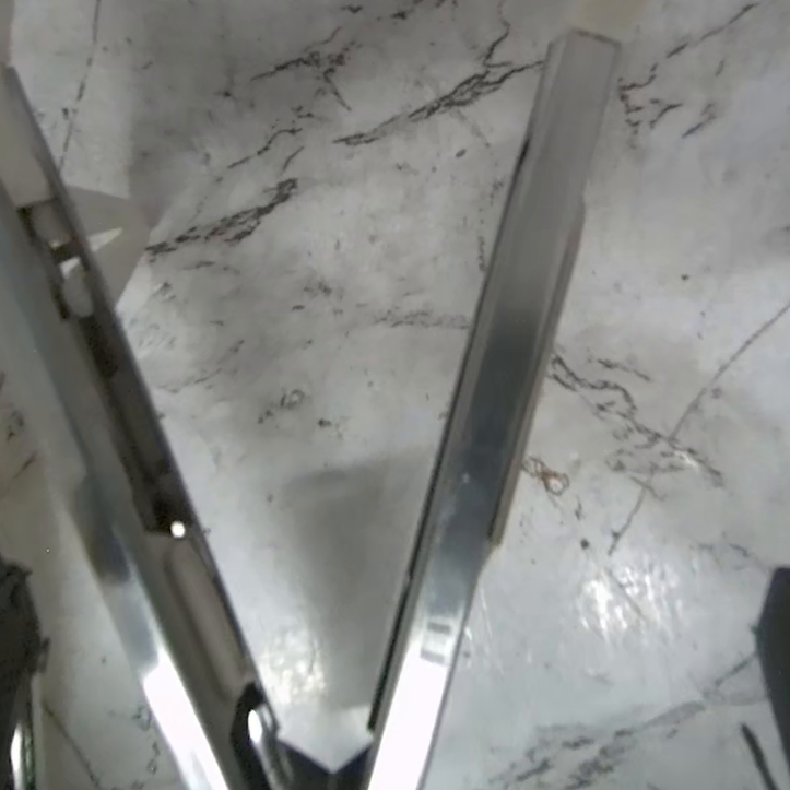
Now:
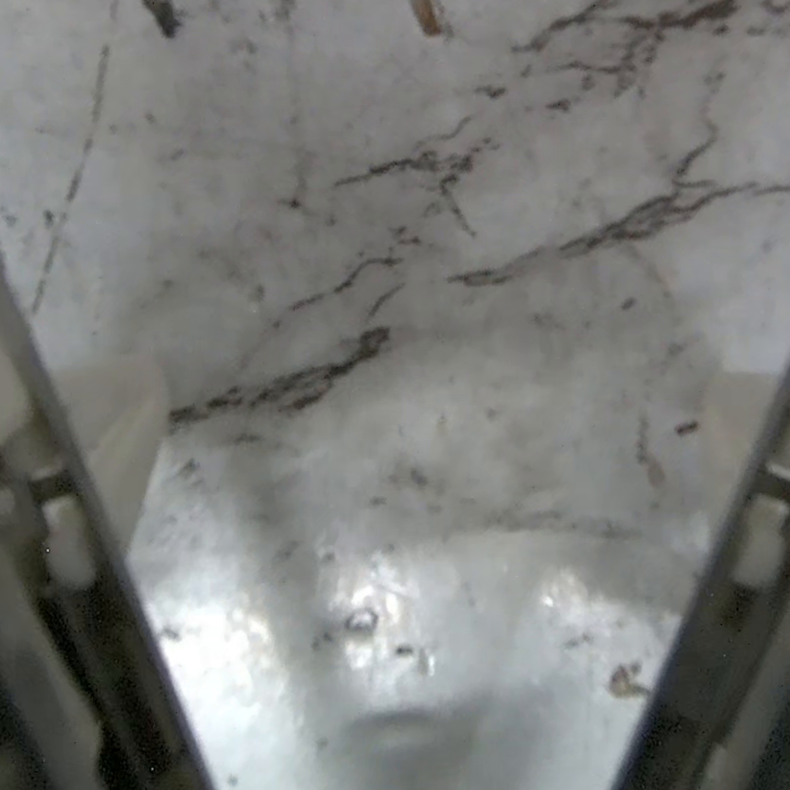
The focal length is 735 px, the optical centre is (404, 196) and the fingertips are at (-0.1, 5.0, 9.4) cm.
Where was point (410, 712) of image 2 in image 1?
[332, 471]
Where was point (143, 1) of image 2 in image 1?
out of view
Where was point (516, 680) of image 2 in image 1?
[407, 443]
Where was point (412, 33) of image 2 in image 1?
out of view
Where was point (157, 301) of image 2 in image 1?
[138, 166]
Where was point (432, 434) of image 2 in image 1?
[331, 255]
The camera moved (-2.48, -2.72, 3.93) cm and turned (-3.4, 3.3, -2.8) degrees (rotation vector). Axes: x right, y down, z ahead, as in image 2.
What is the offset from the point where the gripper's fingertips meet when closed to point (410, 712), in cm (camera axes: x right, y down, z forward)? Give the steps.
Same point in image 1: (332, 471)
Lens distortion: small
Without the rotation = (332, 471) rotated by (3.4, -3.3, 2.8) degrees = (279, 419)
Disparity in y = 419 - 712 = -293 px
Pixels from centre = 419 - 196 = 223 px
Depth = (focal length * move down - pixels from centre * move ahead) / disparity = (735 * (-2.72) - 223 * 3.93) / (-293) = (-1999.2 - 876.39) / (-293) = -2875.59 / (-293) = 9.8 cm
Right of the camera ≈ 0.1 cm
Down from the camera ≈ 6.5 cm
From the fingertips = (right, down, depth) - fingertips = (0.1, 6.5, 9.8) - (-0.1, 5.0, 9.4) = (0.2, 1.5, 0.4) cm
Would closing now pinch that exact spot? maybe
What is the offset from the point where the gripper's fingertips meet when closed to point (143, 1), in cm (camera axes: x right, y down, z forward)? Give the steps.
Same point in image 1: out of view, so can't triangulate
Estimated depth ≈ 8.4 cm
Right of the camera = (x - centre x) * depth / focal length = (143 - 404) * 8.4 / 735 = -3.0 cm
Down from the camera = (y - centre y) * depth / focal length = (1 - 196) * 8.4 / 735 = -2.2 cm
From the fingertips = (right, down, depth) - fingertips = (-3.0, -2.2, 8.4) - (-0.1, 5.0, 9.4) = (-2.9, -7.2, -1.0) cm
Would closing now pinch that exact spot? no
